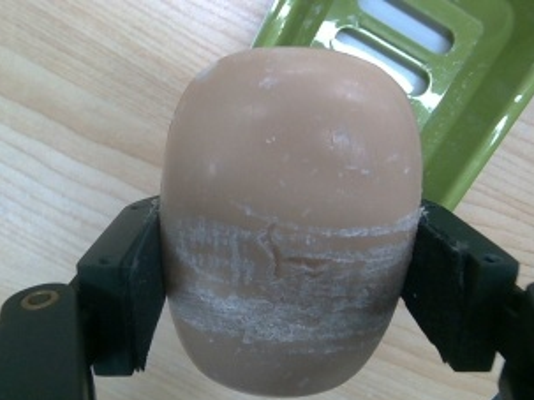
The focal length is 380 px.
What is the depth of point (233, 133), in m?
0.069
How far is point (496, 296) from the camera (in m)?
0.070
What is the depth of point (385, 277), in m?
0.081
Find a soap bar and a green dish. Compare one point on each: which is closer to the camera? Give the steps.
Soap bar: pixel (291, 191), depth ≈ 6.9 cm
Green dish: pixel (473, 64), depth ≈ 15.4 cm
Depths: 6.9 < 15.4
Closer to the camera: soap bar
